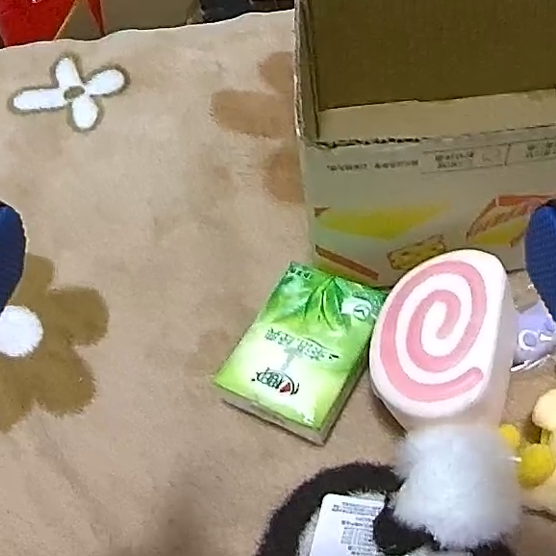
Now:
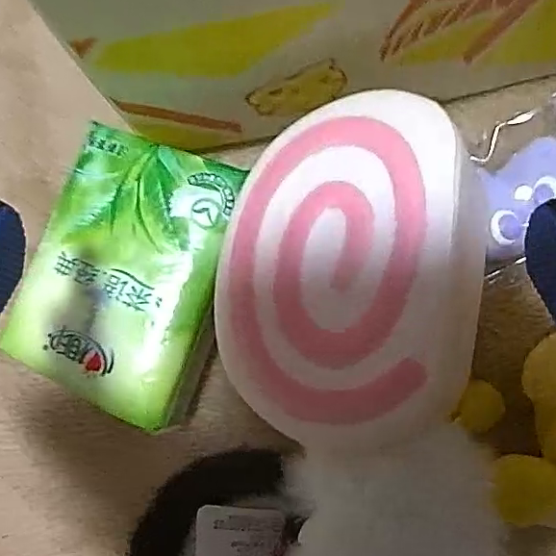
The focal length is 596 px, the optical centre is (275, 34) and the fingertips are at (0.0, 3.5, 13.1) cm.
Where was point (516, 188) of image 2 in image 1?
[533, 318]
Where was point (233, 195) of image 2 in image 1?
[379, 301]
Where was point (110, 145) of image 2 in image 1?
[305, 274]
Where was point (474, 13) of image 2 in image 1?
[518, 216]
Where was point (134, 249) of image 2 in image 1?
[318, 328]
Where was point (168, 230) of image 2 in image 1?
[339, 319]
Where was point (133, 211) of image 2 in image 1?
[318, 308]
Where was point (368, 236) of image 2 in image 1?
[457, 313]
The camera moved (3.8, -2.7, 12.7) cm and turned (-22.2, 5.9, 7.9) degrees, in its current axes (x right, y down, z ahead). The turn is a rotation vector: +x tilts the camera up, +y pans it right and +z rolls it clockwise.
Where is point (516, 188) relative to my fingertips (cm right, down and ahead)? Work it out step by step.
In image 1: (533, 318)
Lens distortion: too large to triangulate
Depth ≈ 15.4 cm
Right of the camera ≈ 6.8 cm
Down from the camera ≈ 4.3 cm
Offset = (right, down, depth) - fingertips = (6.8, 4.3, 15.4) - (0.0, 3.5, 13.1) = (6.8, 0.8, 2.3) cm
Is that point where the fingertips would close? no
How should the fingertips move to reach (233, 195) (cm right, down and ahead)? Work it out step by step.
In image 1: (379, 301)
Lens distortion: too large to triangulate
Depth ≈ 14.5 cm
Right of the camera = (x - centre x) · depth / focal length = (233 - 275) · 14.5 / 596 = -1.0 cm
Down from the camera = (y - centre y) · depth / focal length = (195 - 34) · 14.5 / 596 = 3.9 cm
Offset = (right, down, depth) - fingertips = (-1.0, 3.9, 14.5) - (0.0, 3.5, 13.1) = (-1.0, 0.4, 1.4) cm
Is that point where the fingertips would close? maybe
